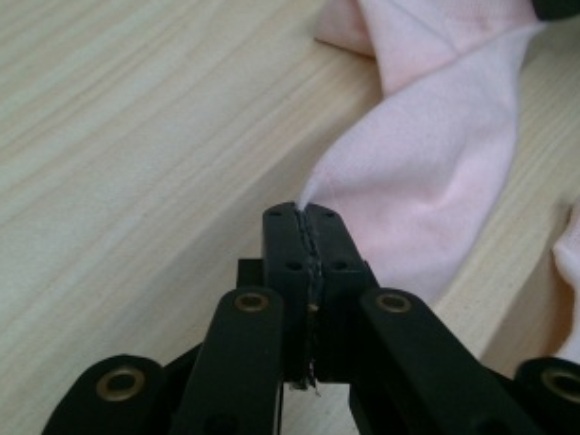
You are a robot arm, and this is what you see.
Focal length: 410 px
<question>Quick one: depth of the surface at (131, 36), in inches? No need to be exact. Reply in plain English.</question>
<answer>The camera sees the surface at (131, 36) at a depth of 6in.</answer>
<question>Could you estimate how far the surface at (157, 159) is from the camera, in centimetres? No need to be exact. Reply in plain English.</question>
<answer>The estimated depth of the surface at (157, 159) from the camera is 14cm.</answer>
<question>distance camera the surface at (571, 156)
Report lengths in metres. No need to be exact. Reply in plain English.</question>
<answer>Seen from the camera, the surface at (571, 156) lies at a depth of 0.17m.</answer>
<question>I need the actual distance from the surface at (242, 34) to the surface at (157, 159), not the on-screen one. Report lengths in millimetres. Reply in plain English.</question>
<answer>Measured in 3D, the distance from the surface at (242, 34) to the surface at (157, 159) is 61mm.</answer>
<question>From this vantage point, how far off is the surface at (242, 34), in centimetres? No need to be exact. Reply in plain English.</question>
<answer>The surface at (242, 34) has a depth from the camera of 16cm.</answer>
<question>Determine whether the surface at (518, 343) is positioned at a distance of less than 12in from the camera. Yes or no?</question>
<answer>Yes.</answer>
